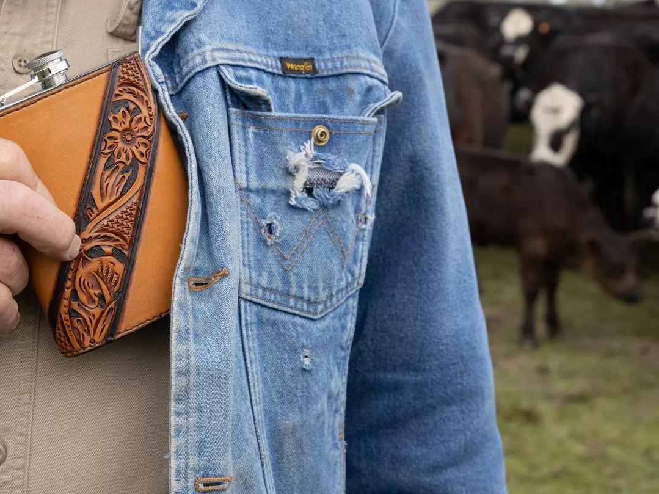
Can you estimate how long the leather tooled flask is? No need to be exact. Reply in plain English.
It measures roughly 6 in.
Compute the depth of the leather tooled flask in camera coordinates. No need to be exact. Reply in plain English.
35 in or so.
